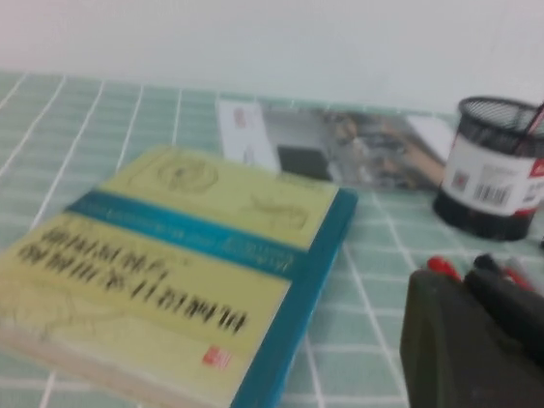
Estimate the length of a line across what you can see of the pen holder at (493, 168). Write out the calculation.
Physical span ≈ 12.2 cm
Opposite edges: (488, 237), (492, 96)
Span in the image = √((492 - 488)² + (237 - 96)²) = 141 px
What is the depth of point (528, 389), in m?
0.07
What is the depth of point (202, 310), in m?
0.32
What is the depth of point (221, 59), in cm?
73.6
